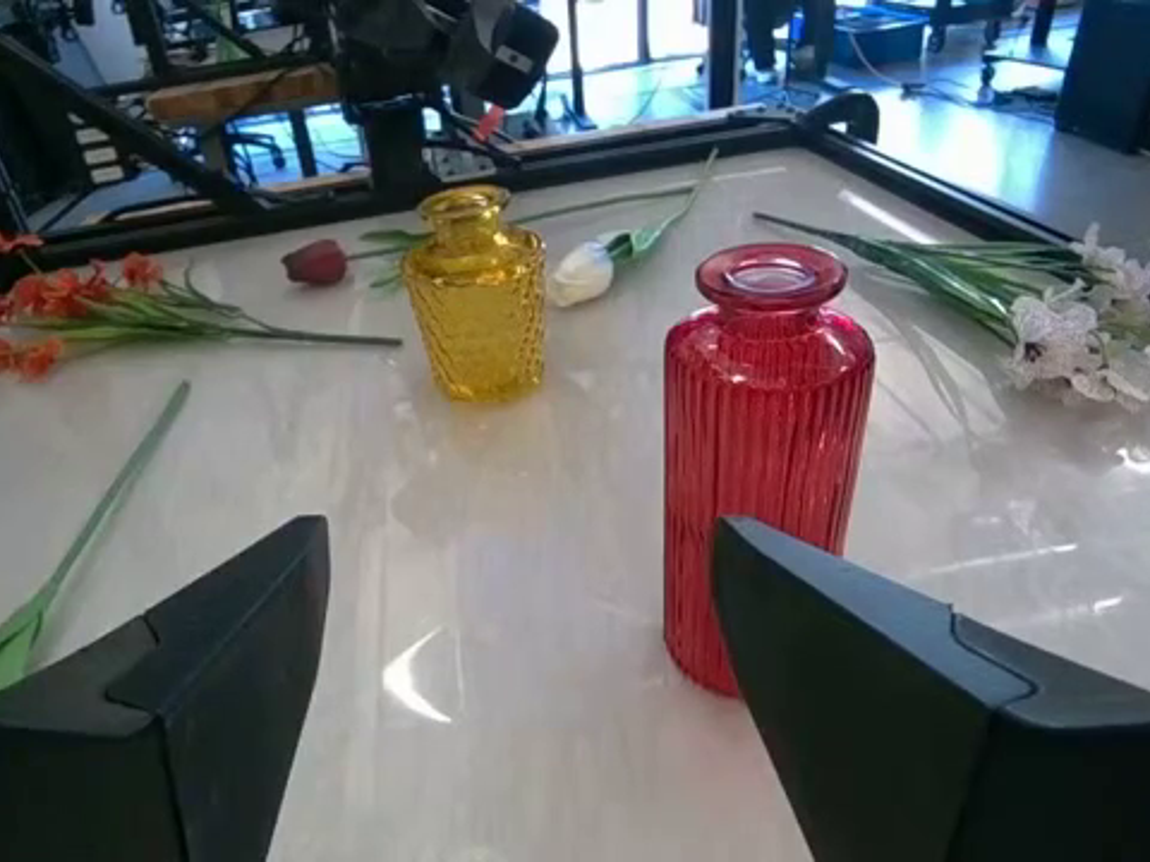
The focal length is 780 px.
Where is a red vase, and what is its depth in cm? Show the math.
Location: (770, 357)
Opposite edges: (668, 468), (857, 470)
Apparent size = sqrt((857 - 668)**2 + (470 - 468)**2) = 189 px
True size ~ 4.8 cm
Depth = focal length * true size / apparent size = 780 * 4.8 / 189 = 19.8 cm
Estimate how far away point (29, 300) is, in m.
0.589
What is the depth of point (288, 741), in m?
0.087
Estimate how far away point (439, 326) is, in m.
0.391
